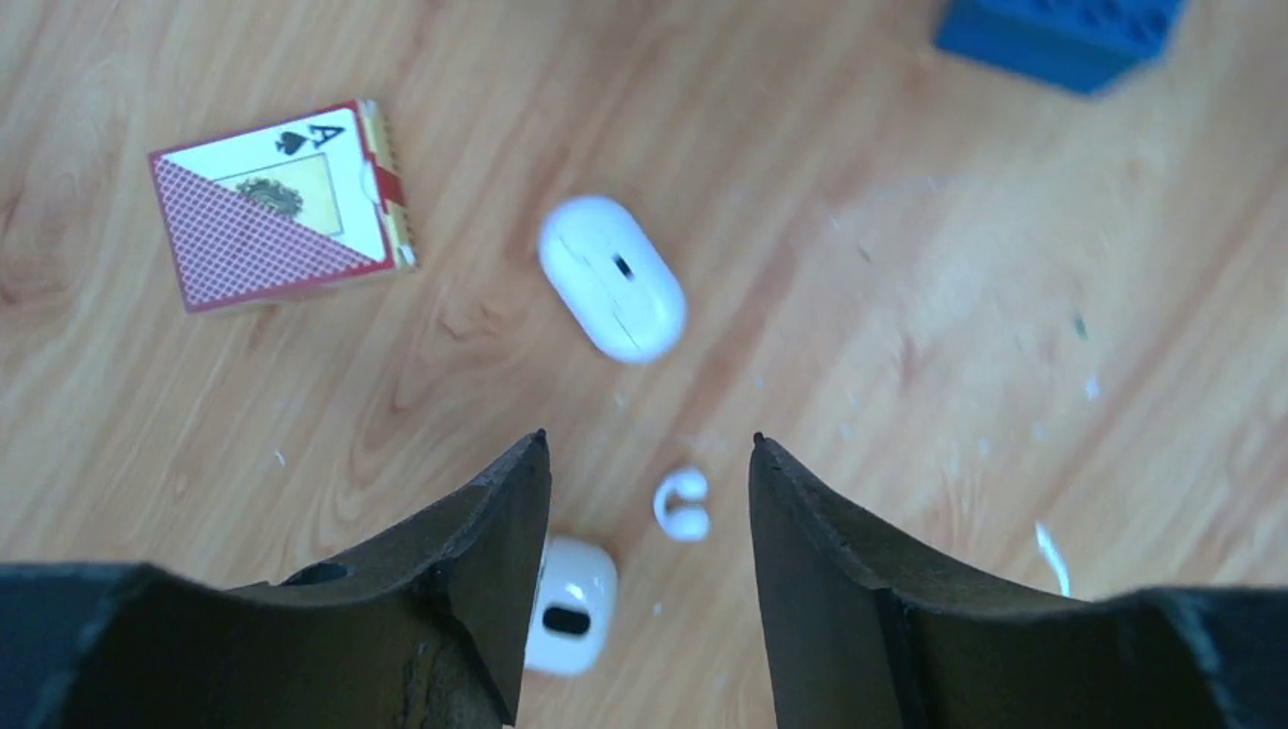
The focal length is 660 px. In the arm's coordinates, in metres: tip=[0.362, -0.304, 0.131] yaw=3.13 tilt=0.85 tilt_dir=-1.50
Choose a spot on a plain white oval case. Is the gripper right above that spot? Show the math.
Plain white oval case: pixel (605, 269)
Going straight down, the gripper lands at: (676, 401)
Error right in the picture ≈ -0.026 m
Error up in the picture ≈ 0.050 m
Picture right, in the arm's axes = (cos(yaw), sin(yaw)) = (cos(3.13), sin(3.13)) = (-1.000, 0.012)
Picture up, in the arm's axes = (-sin(yaw), cos(yaw)) = (-0.012, -1.000)
Move = error right × picture right + error up × picture up = -0.026 × (-1.000, 0.012) + 0.050 × (-0.012, -1.000) = (0.025, -0.050) m
Goal = tip + move = (0.362, -0.304) + (0.025, -0.050) = (0.387, -0.354) m
Length of the move = √(0.025² + (-0.050)²) = 0.056 m
Lined up (within 0.02 m)? 0.056 ≥ 0.02, so no
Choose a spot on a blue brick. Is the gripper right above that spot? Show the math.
Blue brick: pixel (1067, 41)
Going straight down, the gripper lands at: (676, 401)
Error right in the picture ≈ 0.131 m
Error up in the picture ≈ 0.127 m
Picture right, in the arm's axes = (cos(yaw), sin(yaw)) = (cos(3.13), sin(3.13)) = (-1.000, 0.012)
Picture up, in the arm's axes = (-sin(yaw), cos(yaw)) = (-0.012, -1.000)
Move = error right × picture right + error up × picture up = 0.131 × (-1.000, 0.012) + 0.127 × (-0.012, -1.000) = (-0.133, -0.125) m
Goal = tip + move = (0.362, -0.304) + (-0.133, -0.125) = (0.229, -0.429) m
Length of the move = √((-0.133)² + (-0.125)²) = 0.183 m
Lined up (within 0.02 m)? 0.183 ≥ 0.02, so no
